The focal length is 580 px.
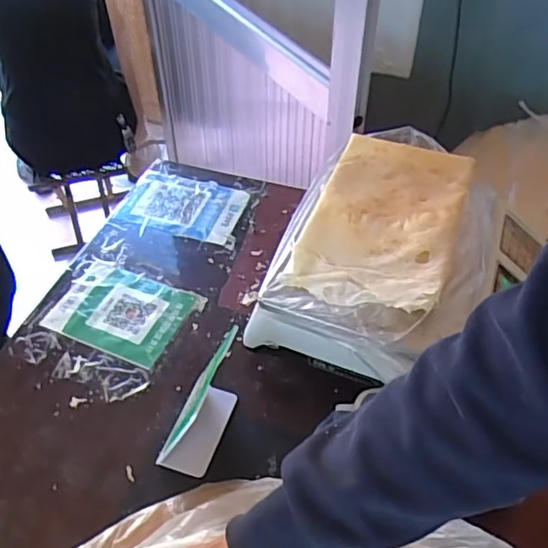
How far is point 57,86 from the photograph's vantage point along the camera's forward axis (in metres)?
1.591

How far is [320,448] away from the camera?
424 mm

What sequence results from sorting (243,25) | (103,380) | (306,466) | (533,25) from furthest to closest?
(533,25) → (243,25) → (103,380) → (306,466)

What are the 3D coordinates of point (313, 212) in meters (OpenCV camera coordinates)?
(0.049, -0.077, 0.729)

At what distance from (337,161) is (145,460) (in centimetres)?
45.8

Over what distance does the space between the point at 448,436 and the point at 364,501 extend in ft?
0.237

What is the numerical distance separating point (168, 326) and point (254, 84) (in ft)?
3.967

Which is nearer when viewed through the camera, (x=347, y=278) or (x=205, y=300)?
(x=347, y=278)

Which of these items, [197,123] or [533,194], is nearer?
[533,194]

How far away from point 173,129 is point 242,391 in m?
1.386

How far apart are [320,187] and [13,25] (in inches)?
45.66

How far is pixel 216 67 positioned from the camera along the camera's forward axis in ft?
5.558

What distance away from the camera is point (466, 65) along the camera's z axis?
4.424ft

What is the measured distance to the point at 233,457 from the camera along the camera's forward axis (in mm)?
662

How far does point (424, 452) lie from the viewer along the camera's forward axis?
37.4 centimetres

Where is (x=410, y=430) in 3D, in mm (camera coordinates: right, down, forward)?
(89, 102, 379)

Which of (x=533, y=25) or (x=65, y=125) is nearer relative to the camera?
(x=533, y=25)

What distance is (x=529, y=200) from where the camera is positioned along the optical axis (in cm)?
115.8

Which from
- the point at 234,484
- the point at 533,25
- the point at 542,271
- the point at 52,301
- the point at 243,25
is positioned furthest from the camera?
the point at 533,25

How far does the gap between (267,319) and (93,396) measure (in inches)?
9.38

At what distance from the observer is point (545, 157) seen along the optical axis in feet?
3.863

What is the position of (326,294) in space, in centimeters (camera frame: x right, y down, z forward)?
(5.8, 2.3, 64.2)

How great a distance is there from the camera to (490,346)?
35.5 cm
